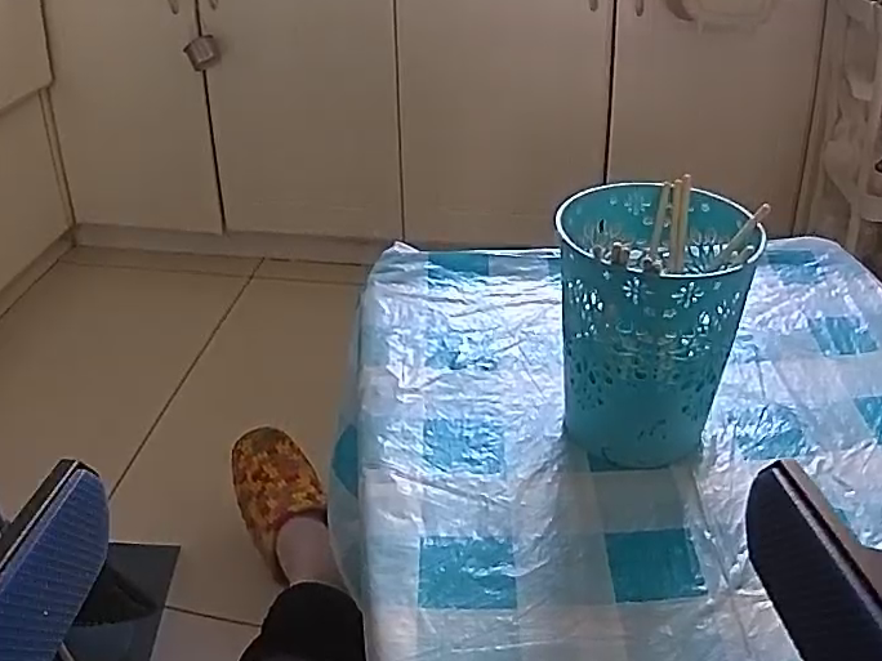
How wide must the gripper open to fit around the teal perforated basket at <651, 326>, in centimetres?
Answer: 11.1 centimeters.
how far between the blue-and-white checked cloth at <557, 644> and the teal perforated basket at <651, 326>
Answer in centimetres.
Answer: 18.7 centimeters.
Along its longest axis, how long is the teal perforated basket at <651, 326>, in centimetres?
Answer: 19.2 centimeters.
